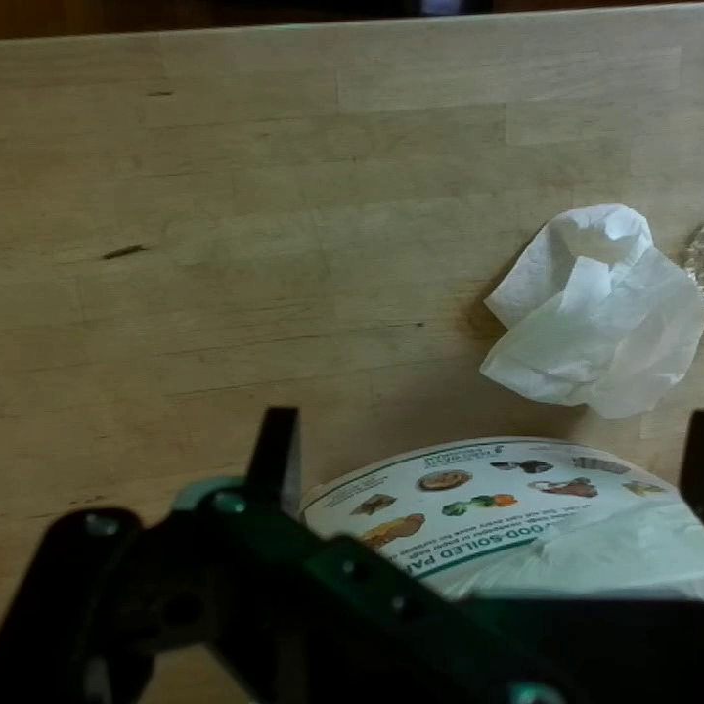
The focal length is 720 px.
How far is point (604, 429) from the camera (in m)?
0.441
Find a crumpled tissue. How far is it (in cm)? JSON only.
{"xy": [594, 307], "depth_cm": 38.1}
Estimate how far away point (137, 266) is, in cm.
37.0
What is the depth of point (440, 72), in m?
0.373
